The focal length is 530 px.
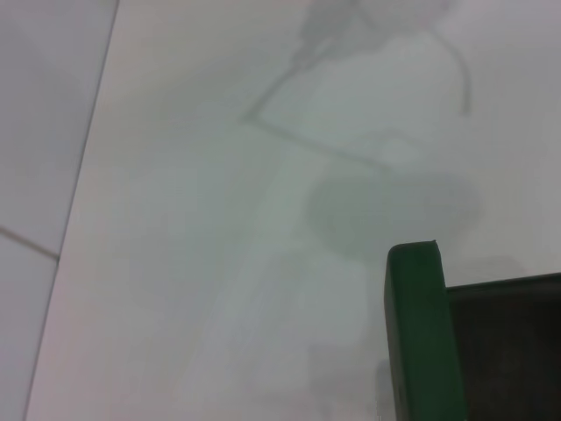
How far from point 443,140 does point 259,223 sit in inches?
5.45

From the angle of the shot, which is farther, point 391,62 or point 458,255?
point 391,62

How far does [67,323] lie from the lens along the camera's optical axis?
1.392 ft

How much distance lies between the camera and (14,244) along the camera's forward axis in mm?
408

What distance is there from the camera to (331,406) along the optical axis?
1.004ft

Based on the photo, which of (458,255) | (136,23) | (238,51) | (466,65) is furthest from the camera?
(136,23)

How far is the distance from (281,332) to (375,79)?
0.199m

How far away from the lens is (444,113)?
14.18 inches

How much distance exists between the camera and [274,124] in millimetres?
424

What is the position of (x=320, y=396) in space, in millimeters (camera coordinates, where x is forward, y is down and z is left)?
(312, 106, -26)

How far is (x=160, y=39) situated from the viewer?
54.3 centimetres

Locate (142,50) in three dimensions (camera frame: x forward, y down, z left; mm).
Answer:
(548, -166, 135)

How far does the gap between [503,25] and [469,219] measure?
0.149m

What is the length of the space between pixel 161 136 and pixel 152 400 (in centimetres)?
22.7

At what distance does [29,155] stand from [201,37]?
0.195 m

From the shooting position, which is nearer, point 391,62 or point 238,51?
point 391,62

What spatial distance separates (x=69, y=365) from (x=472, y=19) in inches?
15.29

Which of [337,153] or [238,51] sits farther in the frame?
[238,51]

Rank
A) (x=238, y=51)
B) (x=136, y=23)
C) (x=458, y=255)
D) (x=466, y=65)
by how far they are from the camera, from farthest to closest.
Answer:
(x=136, y=23) → (x=238, y=51) → (x=466, y=65) → (x=458, y=255)

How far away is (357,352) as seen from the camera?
1.028ft

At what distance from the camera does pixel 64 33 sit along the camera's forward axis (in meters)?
0.494

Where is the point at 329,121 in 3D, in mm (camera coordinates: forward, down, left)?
(401, -69, -41)

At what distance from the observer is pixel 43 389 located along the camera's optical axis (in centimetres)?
40.4
